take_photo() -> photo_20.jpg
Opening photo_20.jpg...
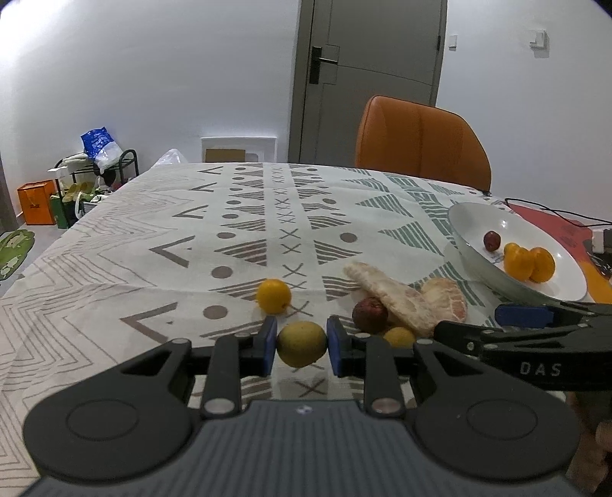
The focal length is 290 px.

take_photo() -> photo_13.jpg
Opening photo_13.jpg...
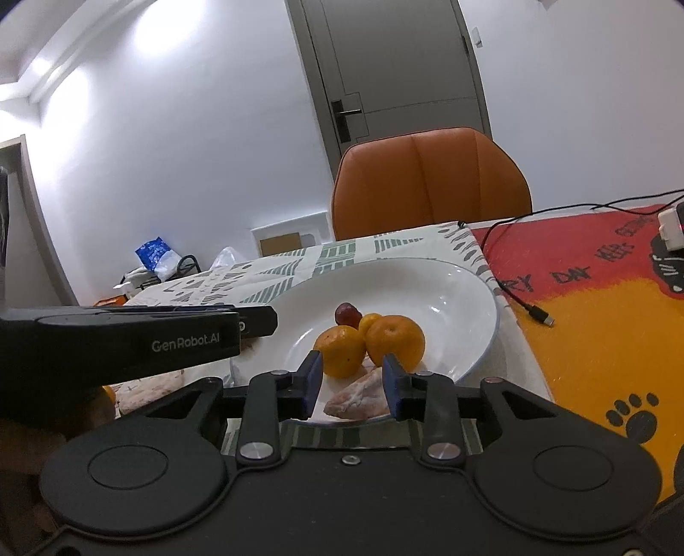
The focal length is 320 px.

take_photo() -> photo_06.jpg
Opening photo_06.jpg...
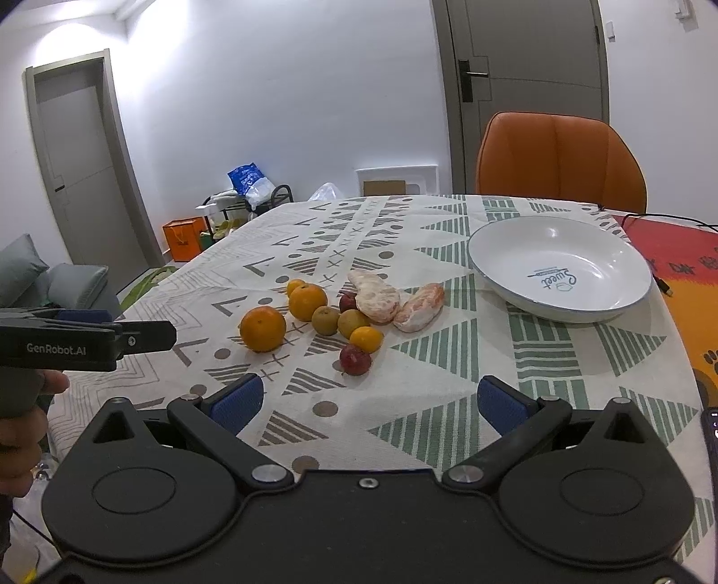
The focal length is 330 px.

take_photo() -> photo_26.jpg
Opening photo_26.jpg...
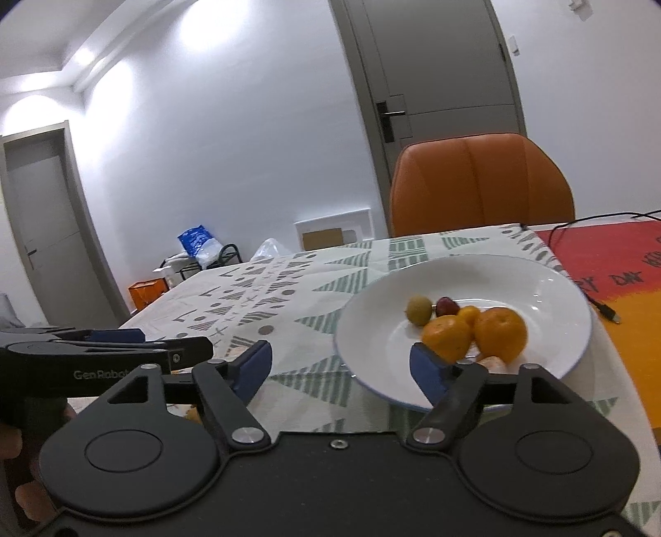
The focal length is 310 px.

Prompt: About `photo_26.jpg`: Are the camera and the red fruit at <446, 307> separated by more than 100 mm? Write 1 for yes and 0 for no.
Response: 1

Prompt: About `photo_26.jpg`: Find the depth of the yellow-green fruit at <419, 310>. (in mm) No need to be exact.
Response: 267 mm

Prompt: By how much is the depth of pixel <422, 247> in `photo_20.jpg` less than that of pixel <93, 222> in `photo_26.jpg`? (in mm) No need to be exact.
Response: 1740 mm

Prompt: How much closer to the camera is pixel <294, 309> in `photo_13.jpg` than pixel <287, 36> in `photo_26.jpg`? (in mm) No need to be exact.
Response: 1069 mm

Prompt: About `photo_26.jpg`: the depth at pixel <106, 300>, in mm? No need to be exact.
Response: 2226 mm

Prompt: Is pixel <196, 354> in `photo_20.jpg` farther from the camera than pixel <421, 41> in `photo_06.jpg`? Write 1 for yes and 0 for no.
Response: 0

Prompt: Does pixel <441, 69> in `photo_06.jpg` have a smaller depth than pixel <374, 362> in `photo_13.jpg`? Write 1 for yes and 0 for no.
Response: 0

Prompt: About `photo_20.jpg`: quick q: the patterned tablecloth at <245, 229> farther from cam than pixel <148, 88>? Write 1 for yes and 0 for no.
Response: 0

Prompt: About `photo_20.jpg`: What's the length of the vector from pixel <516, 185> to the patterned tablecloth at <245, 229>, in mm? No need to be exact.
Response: 1152 mm

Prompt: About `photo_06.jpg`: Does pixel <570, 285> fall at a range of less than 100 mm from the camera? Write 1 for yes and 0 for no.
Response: 0

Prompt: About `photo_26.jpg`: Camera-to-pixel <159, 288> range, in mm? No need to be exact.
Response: 2191 mm

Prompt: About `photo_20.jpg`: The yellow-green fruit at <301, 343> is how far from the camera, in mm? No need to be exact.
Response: 125 mm

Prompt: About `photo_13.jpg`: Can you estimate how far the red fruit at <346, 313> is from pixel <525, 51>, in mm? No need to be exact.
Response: 1189 mm

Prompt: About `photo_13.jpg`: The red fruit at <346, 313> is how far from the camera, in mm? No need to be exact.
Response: 275 mm

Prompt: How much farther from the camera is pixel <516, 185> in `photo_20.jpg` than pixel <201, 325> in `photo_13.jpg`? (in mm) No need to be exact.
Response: 797 mm

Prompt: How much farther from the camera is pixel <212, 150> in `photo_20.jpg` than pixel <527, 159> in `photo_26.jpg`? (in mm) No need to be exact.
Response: 905 mm

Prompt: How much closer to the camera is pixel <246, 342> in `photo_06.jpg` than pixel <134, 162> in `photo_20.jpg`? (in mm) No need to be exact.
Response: 1236 mm

